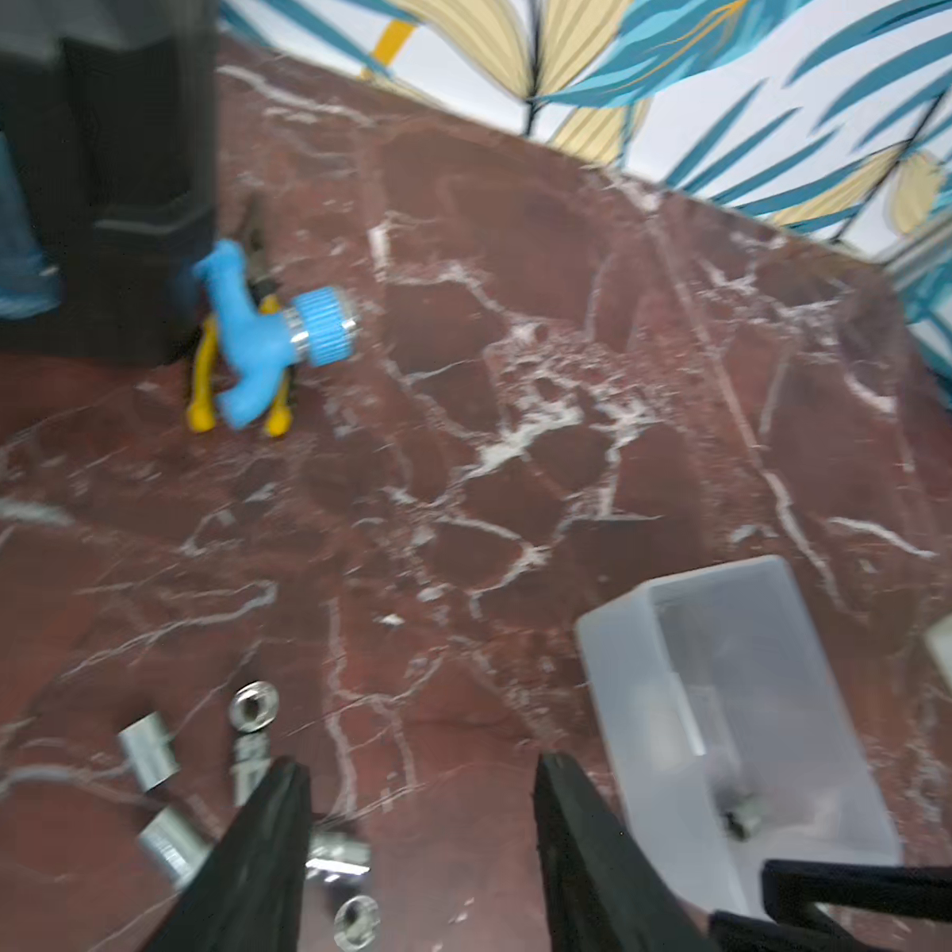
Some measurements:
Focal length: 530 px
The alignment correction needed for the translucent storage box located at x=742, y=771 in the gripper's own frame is 199 mm to the right and 213 mm down.
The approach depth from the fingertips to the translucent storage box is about 153 mm.
